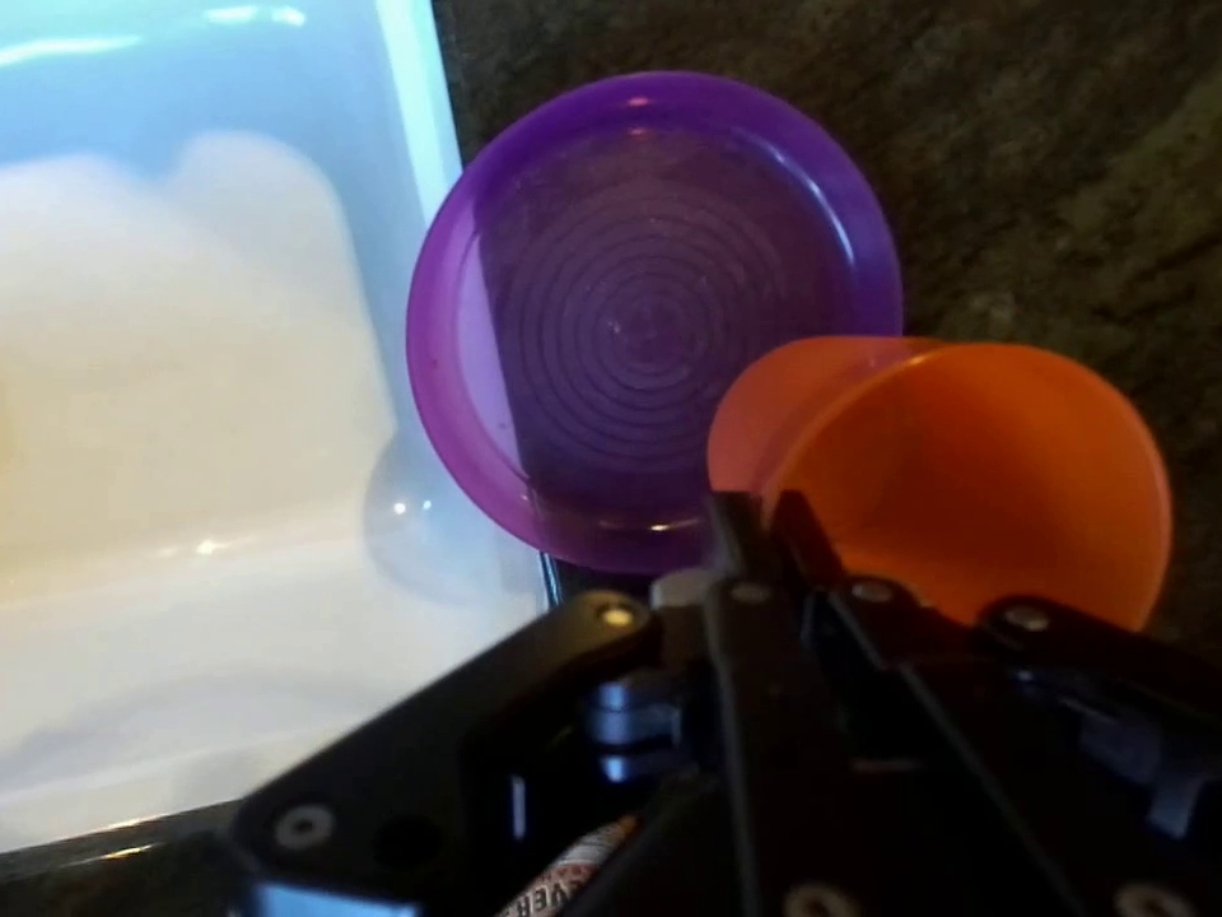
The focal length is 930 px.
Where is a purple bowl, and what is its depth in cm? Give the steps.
Pixel: (640, 320)
Edge pixels: (464, 490), (805, 117)
Size in pixels = √((805 − 464)² + (490 − 117)²) = 505 px
Real size ≈ 18.5 cm
Depth = focal length × real size / size in pixels = 930 × 18.5 / 505 = 34.1 cm
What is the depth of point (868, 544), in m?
0.230
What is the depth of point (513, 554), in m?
0.413
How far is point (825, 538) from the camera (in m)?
0.149
